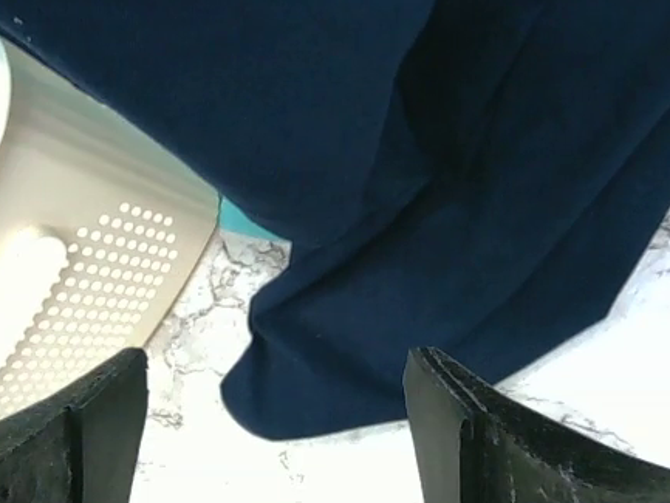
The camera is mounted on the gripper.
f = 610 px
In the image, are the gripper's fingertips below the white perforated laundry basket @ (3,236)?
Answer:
Yes.
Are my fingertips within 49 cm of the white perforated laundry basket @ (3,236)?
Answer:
Yes.
